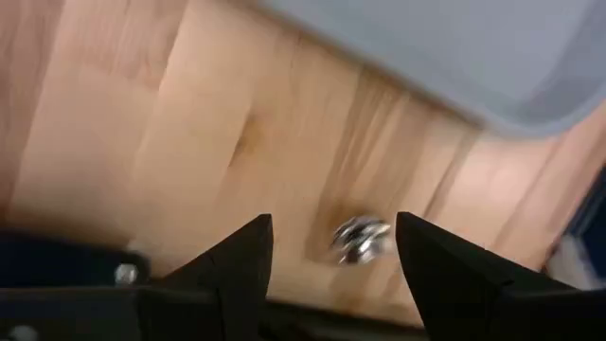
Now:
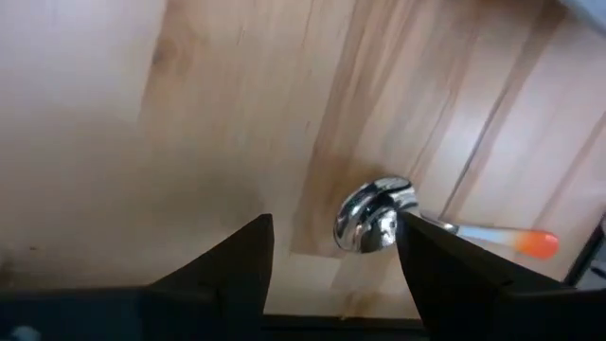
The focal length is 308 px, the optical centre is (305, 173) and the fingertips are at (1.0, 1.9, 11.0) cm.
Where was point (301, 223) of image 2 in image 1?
[310, 242]
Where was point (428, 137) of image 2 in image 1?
[397, 190]
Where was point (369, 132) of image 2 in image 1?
[357, 186]
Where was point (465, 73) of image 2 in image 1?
[421, 152]
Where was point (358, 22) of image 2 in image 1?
[350, 124]
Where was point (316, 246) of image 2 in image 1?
[318, 259]
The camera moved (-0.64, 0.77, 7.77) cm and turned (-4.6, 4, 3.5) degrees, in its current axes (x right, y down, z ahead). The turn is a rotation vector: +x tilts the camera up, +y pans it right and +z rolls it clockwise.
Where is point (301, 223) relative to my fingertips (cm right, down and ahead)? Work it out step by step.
In image 1: (310, 242)
Lens distortion: small
With the camera's turn undone = (310, 242) rotated by (4.6, -4, -3.5) degrees = (292, 217)
Shift in x = 292 − 301 = -9 px, too small to triangulate
Depth by eye ≈ 13.2 cm
Right of the camera = (x − centre x) × depth / focal length = (301 − 305) × 13.2 / 308 = -0.2 cm
Down from the camera = (y − centre y) × depth / focal length = (223 − 173) × 13.2 / 308 = 2.1 cm
Offset = (right, down, depth) − fingertips = (-0.2, 2.1, 13.2) − (1.0, 1.9, 11.0) = (-1.2, 0.2, 2.2) cm
Is that point where the fingertips would close? no
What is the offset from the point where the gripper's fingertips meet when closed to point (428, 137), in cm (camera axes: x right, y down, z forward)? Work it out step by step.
In image 1: (397, 190)
Lens distortion: small
With the camera's turn undone = (397, 190) rotated by (4.6, -4, -3.5) degrees = (374, 160)
Shift in x = 374 − 428 = -54 px
Pixels from centre = 374 − 305 = 69 px
Depth = (focal length × move right − pixels from centre × move ahead) / shift = (308 × (-0.64) − 69 × 7.77) / (-54) = (-197.12 − 536.13) / (-54) = -733.25 / (-54) = 13.6 cm
Right of the camera = (x − centre x) × depth / focal length = (428 − 305) × 13.6 / 308 = 5.4 cm
Down from the camera = (y − centre y) × depth / focal length = (137 − 173) × 13.6 / 308 = -1.6 cm
Offset = (right, down, depth) − fingertips = (5.4, -1.6, 13.6) − (1.0, 1.9, 11.0) = (4.4, -3.5, 2.6) cm
Is that point where the fingertips would close? no
